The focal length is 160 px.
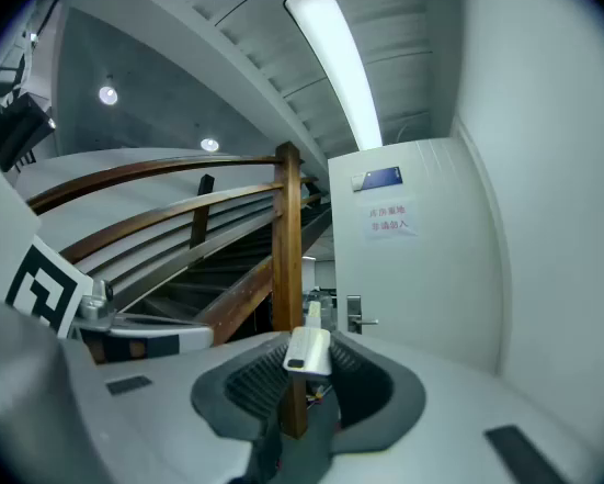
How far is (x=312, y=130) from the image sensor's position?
136.5 centimetres

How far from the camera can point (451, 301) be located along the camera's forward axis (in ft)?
1.884

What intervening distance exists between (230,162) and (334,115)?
1008 mm

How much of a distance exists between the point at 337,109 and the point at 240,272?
57.94 inches

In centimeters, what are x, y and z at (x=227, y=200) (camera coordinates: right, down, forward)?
(-35.8, -20.1, 75.5)

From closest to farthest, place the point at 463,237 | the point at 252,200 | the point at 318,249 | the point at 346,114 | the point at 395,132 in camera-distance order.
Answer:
1. the point at 463,237
2. the point at 346,114
3. the point at 395,132
4. the point at 252,200
5. the point at 318,249

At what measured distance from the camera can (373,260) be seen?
787 millimetres

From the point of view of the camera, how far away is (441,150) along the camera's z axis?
0.692 metres

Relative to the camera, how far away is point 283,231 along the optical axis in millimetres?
1097

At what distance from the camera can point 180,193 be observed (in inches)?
68.54

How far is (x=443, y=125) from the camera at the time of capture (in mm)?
797

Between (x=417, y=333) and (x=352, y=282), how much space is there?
41.0 centimetres

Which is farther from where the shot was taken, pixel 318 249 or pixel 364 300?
pixel 318 249

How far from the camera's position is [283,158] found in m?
1.215

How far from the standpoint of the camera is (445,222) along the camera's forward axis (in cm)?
64.6

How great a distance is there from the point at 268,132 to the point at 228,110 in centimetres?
118.4

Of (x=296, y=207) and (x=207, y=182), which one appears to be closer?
(x=296, y=207)

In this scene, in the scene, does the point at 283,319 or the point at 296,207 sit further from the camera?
the point at 296,207

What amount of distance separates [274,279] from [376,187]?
2.741 feet

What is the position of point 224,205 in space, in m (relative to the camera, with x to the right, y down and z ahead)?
(-1.098, -0.513, 2.216)

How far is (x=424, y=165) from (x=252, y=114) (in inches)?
44.55

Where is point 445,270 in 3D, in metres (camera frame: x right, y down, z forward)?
(0.670, 0.129, 0.613)

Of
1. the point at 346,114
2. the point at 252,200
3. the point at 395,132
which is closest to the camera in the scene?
the point at 346,114
